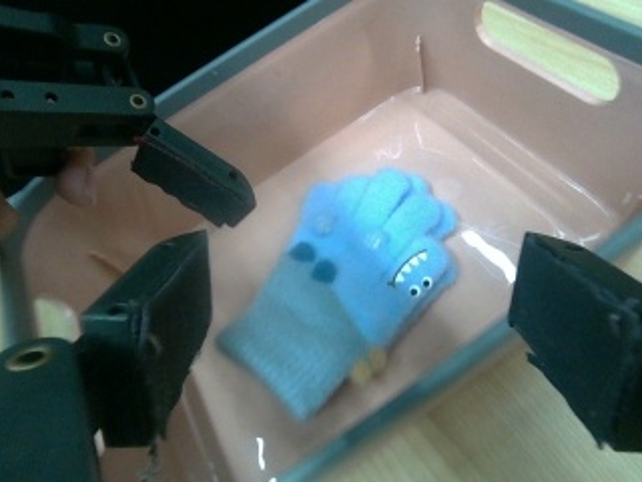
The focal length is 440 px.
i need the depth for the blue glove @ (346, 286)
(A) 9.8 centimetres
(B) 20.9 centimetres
B
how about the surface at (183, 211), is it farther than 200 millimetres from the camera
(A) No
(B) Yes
B
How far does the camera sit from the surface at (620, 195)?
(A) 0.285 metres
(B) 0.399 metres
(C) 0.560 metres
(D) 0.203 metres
D
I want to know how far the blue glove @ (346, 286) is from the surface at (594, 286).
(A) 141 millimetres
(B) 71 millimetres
A
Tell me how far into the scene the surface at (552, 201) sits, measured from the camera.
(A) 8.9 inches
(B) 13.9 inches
A
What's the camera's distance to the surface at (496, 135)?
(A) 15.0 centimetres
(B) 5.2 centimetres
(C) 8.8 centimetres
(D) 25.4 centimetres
D
